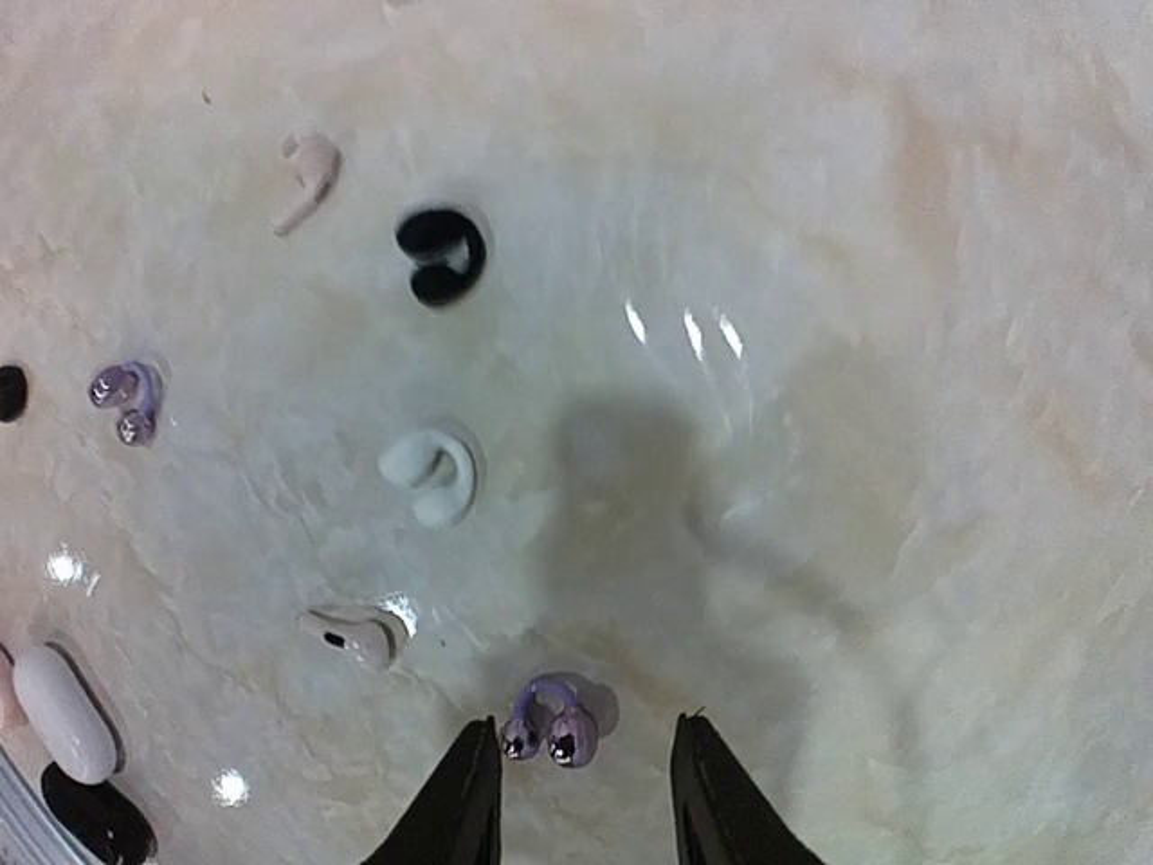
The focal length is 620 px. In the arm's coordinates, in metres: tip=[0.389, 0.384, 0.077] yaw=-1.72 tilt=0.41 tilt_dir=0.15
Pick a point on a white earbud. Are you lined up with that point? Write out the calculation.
White earbud: at (429, 464)
Where the gripper would land: (617, 609)
Error right in the image ≈ -0.049 m
Error up in the image ≈ 0.041 m
Image right, in the arm's axes = (cos(yaw), sin(yaw)) = (cos(-1.72), sin(-1.72)) = (-0.149, -0.989)
Image up, in the arm's axes = (-sin(yaw), cos(yaw)) = (0.989, -0.149)
Move = error right × image right + error up × image up = -0.049 × (-0.149, -0.989) + 0.041 × (0.989, -0.149) = (0.048, 0.042) m
Target = tip + move = (0.389, 0.384) + (0.048, 0.042) = (0.437, 0.426) m
Length of the move = √(0.048² + 0.042²) = 0.064 m
Lined up (within 0.02 m)? 0.064 ≥ 0.02, so no
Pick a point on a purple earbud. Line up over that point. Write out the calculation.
Purple earbud: at (127, 382)
Where the gripper would land: (617, 609)
Error right in the image ≈ -0.171 m
Error up in the image ≈ 0.070 m
Image right, in the arm's axes = (cos(yaw), sin(yaw)) = (cos(-1.72), sin(-1.72)) = (-0.149, -0.989)
Image up, in the arm's axes = (-sin(yaw), cos(yaw)) = (0.989, -0.149)
Move = error right × image right + error up × image up = -0.171 × (-0.149, -0.989) + 0.070 × (0.989, -0.149) = (0.095, 0.159) m
Target = tip + move = (0.389, 0.384) + (0.095, 0.159) = (0.484, 0.543) m
Length of the move = √(0.095² + 0.159²) = 0.185 m
Lined up already (within 0.02 m)? 0.185 ≥ 0.02, so no
